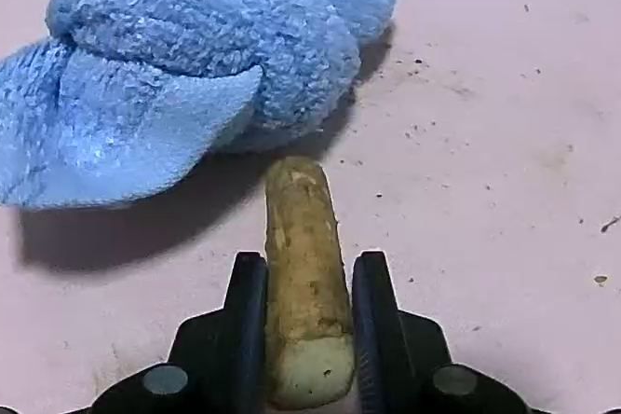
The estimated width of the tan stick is 1.5 cm.
